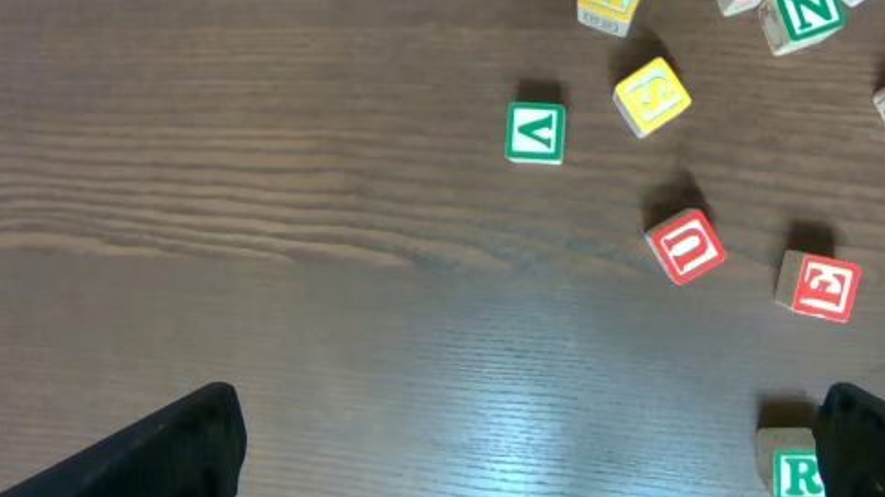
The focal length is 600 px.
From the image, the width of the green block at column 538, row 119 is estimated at 3 cm.
